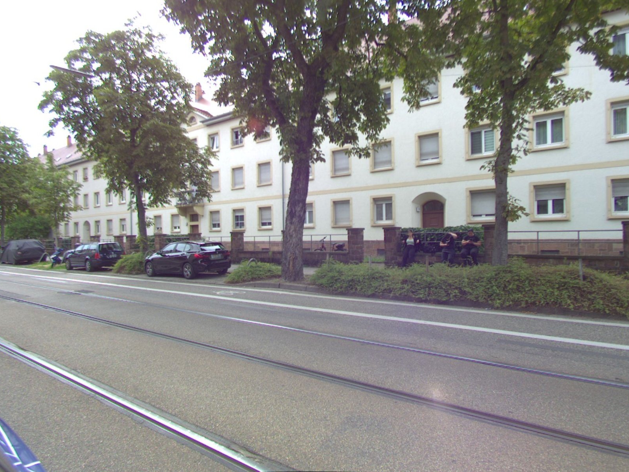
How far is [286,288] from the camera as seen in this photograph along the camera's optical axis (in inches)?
448

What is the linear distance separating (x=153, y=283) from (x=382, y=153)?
14.0m

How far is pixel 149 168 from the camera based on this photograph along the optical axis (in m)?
17.1

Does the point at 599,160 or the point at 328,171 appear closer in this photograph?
the point at 599,160

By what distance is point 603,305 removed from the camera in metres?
7.11

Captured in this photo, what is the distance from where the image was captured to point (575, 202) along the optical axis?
16452mm

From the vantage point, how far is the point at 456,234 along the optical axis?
13324 mm

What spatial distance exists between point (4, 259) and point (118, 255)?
14.4 m

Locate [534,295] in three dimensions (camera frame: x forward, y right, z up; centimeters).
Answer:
(780, 436, -114)

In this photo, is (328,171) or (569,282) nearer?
(569,282)

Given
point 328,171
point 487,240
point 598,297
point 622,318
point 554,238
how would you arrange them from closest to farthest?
point 622,318 → point 598,297 → point 487,240 → point 554,238 → point 328,171

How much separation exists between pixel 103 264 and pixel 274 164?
12212 mm

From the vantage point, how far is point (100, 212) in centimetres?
4202

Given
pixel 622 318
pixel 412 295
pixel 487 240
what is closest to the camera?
pixel 622 318

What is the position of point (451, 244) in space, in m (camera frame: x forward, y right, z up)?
(13.48, 4.68, -0.29)

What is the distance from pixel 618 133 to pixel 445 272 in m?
12.0

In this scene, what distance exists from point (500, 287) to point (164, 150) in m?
14.3

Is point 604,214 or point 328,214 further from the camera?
point 328,214

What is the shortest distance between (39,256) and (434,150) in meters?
26.8

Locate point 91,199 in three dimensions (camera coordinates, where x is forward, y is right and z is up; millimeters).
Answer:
(43235, -24727, 3957)

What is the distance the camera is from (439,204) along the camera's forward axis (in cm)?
2346

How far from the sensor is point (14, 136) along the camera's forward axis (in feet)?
101

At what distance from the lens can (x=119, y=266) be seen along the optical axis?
59.7ft
